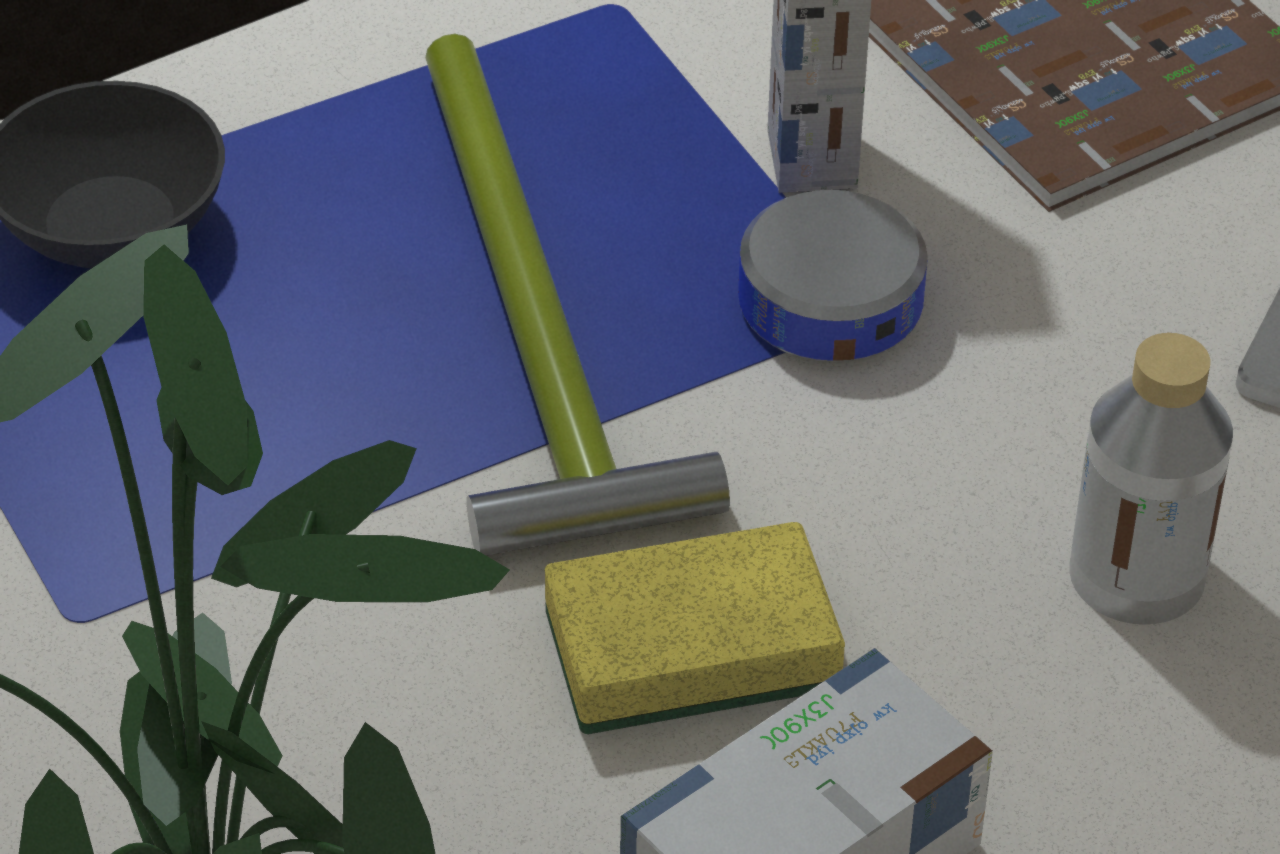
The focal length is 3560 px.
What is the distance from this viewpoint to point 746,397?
62.72 inches

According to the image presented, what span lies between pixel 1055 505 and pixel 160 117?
18.21 inches

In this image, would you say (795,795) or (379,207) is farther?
(379,207)

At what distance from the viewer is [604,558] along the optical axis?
1.49 meters

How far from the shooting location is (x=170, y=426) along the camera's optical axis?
1079mm

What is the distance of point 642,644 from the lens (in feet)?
4.77

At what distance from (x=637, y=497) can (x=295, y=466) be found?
0.16 meters

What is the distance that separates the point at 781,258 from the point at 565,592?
0.22 m

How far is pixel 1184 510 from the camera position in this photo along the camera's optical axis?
1453mm

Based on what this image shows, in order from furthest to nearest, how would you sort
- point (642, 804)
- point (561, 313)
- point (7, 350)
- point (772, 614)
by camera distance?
point (561, 313) → point (772, 614) → point (642, 804) → point (7, 350)

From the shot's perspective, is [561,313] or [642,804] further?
[561,313]

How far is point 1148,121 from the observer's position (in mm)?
1706

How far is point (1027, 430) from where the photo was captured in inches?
62.23

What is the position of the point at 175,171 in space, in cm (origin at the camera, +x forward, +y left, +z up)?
(167.4, 21.9, 12.0)

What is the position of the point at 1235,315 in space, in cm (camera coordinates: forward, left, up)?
(163.2, -27.3, 5.1)

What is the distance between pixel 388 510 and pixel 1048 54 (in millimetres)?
426

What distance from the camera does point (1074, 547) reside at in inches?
59.33
